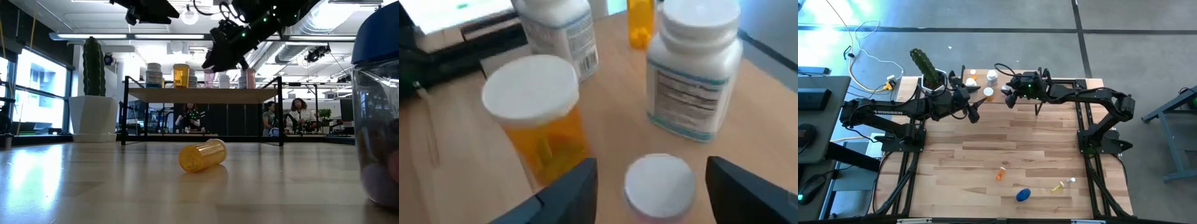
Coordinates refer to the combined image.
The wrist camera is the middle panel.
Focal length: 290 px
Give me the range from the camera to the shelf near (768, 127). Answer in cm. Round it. I'd estimate 18 centimeters.
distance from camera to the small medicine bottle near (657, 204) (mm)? Approximately 99 millimeters.
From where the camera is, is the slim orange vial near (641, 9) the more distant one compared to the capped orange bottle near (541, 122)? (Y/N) Y.
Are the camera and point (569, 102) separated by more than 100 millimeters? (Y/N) Y.
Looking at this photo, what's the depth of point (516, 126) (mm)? The depth is 133 millimeters.
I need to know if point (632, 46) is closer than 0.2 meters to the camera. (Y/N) N.
